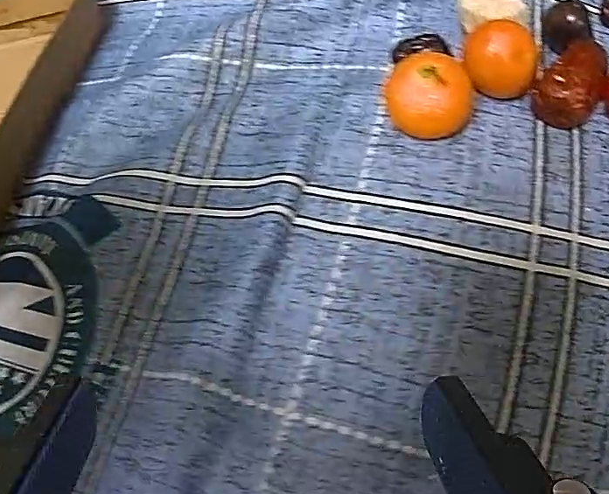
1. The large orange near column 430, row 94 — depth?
19.0 centimeters
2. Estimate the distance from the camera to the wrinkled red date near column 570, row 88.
18.1 centimeters
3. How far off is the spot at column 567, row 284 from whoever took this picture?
17.0 centimeters
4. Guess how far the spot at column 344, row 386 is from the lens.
17.2 centimeters
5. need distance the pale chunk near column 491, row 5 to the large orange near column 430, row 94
6.6 centimeters
